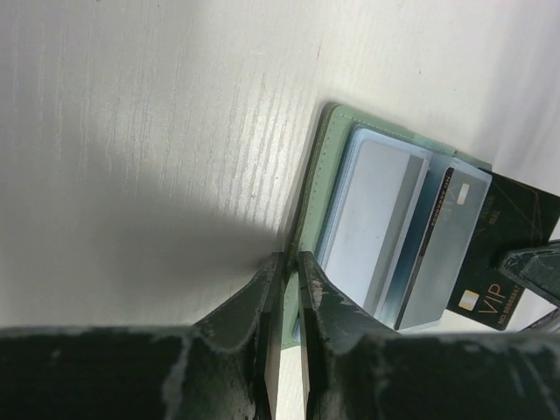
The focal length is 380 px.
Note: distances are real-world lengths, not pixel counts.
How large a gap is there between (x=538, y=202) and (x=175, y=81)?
0.201 meters

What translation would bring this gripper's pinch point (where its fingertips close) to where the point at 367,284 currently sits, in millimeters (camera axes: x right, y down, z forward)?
(39, 17, 31)

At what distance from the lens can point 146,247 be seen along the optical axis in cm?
11.3

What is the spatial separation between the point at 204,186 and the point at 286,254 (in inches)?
1.84

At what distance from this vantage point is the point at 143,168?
0.105 metres

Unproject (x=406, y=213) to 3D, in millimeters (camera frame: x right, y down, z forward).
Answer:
(61, 2, 181)

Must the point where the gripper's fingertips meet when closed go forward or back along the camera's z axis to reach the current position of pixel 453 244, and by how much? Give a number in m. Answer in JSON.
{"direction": "forward", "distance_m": 0.049}

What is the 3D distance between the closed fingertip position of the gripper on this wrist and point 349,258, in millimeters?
31

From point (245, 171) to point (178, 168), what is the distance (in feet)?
0.076

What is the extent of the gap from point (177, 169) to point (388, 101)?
0.097m

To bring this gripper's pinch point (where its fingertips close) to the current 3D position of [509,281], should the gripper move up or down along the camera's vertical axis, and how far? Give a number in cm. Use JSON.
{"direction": "down", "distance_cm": 2.2}

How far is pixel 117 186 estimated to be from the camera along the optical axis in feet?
0.334

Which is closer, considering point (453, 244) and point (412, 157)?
point (412, 157)

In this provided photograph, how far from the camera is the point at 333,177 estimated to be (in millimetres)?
143

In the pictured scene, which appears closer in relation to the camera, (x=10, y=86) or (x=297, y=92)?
(x=10, y=86)

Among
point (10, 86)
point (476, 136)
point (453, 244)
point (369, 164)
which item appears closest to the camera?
point (10, 86)

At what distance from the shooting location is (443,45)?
0.557 feet

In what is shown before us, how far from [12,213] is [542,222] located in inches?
9.38

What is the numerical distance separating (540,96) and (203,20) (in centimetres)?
25.9

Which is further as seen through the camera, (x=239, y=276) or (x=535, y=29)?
(x=535, y=29)

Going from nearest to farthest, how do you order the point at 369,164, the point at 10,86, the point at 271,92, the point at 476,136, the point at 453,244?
the point at 10,86
the point at 271,92
the point at 369,164
the point at 453,244
the point at 476,136

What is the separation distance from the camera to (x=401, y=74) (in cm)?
15.9

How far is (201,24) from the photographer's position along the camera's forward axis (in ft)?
0.334

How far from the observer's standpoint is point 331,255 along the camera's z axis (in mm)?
157

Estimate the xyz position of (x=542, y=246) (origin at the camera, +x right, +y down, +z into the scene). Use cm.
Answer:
(14.6, 2.0, 20.2)

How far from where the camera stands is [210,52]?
0.347 feet

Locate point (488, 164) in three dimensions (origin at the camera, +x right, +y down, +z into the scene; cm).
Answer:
(13.4, -3.0, 23.7)
